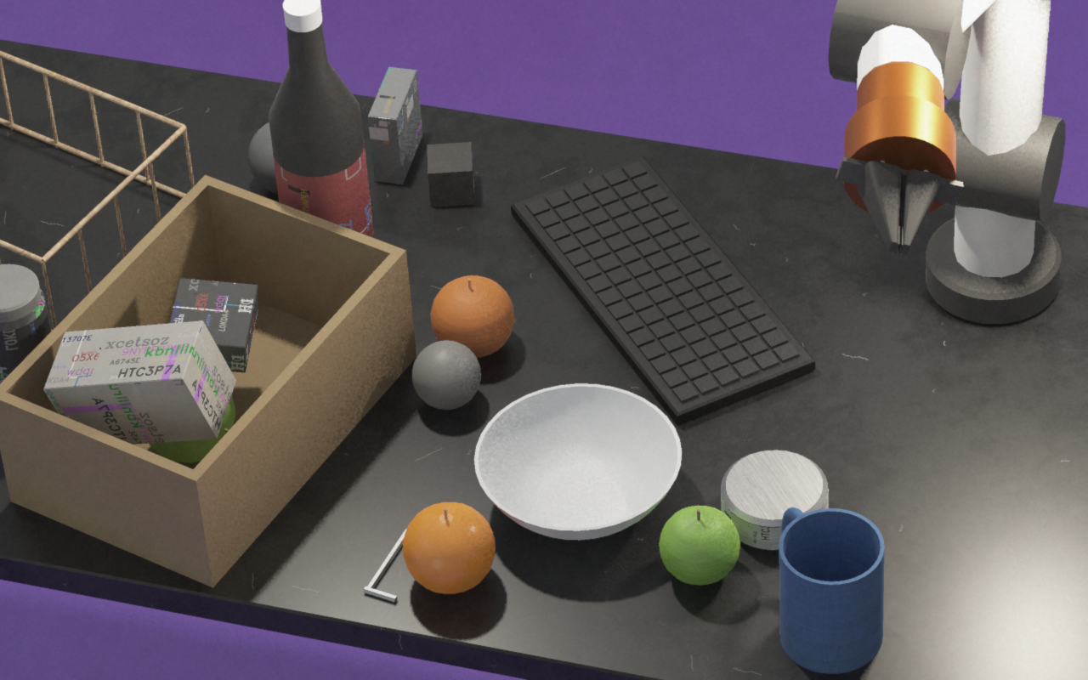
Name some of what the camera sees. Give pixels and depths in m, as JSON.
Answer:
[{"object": "can", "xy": [770, 494], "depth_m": 3.078}, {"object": "ball", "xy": [446, 375], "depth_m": 3.176}]

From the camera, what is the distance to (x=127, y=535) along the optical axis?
3102 millimetres

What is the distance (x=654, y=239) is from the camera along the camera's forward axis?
3.333m

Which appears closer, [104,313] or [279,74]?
[104,313]

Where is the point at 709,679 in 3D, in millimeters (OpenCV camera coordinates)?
(127, 260, 2986)

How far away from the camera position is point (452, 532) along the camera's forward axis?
3023mm

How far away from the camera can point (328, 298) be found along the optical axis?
3.262 m

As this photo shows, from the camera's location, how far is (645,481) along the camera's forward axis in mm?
3128

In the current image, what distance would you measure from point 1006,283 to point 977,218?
6.8 centimetres

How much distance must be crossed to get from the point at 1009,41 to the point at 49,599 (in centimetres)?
160.0

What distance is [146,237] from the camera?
10.526 ft

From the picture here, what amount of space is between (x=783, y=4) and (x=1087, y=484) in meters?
1.959

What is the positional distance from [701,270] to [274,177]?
0.386m

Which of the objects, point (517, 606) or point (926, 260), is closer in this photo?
point (517, 606)

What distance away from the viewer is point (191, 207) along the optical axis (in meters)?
3.242

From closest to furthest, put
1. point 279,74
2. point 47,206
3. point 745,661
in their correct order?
point 745,661, point 47,206, point 279,74

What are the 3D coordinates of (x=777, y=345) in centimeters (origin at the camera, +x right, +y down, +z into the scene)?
(19.3, 0.5, 322.9)

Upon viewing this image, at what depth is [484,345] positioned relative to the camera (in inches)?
126.97
